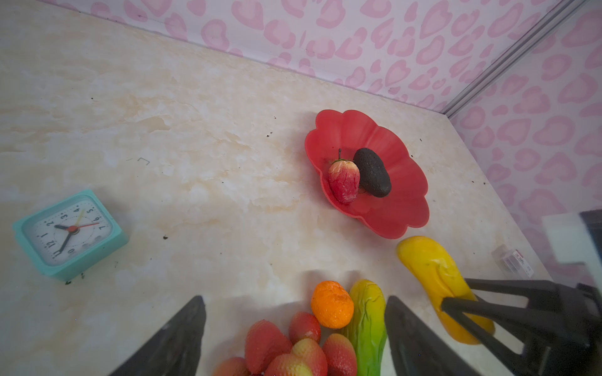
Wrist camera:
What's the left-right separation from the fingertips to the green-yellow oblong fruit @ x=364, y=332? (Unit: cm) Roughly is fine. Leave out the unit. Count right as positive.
8
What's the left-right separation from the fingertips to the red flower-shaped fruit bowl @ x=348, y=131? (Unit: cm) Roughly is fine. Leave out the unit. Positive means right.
12
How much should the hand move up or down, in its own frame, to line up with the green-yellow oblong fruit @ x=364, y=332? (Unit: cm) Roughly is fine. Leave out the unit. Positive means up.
-15
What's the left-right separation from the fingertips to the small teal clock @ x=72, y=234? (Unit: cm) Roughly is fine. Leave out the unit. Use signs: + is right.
-21
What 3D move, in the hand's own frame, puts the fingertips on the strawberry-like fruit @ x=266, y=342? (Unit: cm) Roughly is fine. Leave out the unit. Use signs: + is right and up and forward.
[-2, -11, 5]
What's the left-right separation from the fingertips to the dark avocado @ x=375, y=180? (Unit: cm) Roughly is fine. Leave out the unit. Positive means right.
14
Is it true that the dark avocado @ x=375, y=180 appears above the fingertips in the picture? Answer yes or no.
yes
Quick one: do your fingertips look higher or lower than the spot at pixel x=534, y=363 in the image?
higher
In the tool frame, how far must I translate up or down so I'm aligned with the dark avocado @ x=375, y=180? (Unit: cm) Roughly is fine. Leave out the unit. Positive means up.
-6
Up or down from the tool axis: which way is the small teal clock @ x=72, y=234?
down
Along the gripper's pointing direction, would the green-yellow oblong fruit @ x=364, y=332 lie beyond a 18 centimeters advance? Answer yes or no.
no
